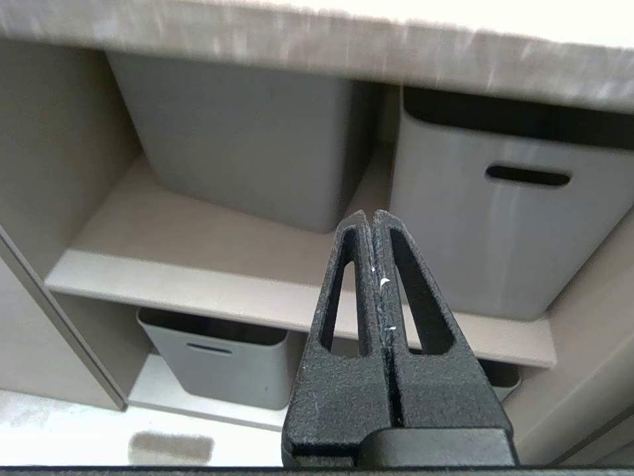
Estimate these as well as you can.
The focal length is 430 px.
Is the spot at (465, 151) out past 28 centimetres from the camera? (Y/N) Y
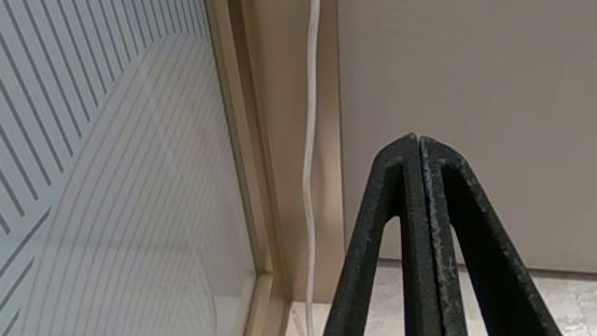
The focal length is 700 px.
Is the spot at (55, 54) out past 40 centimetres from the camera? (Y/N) N
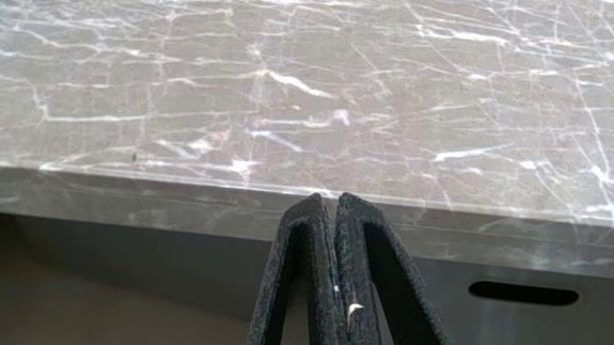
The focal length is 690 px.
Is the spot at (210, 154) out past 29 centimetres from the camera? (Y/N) Y
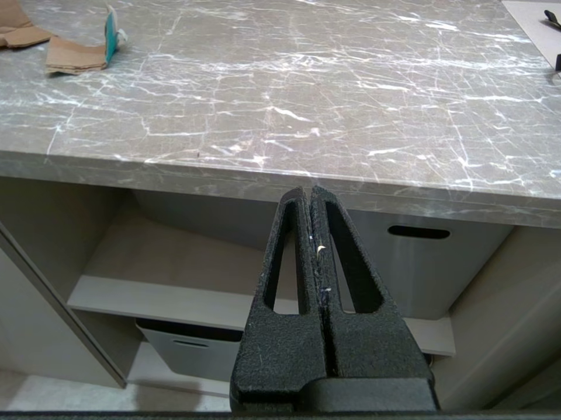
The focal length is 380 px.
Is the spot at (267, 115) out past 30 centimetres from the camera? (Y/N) Y
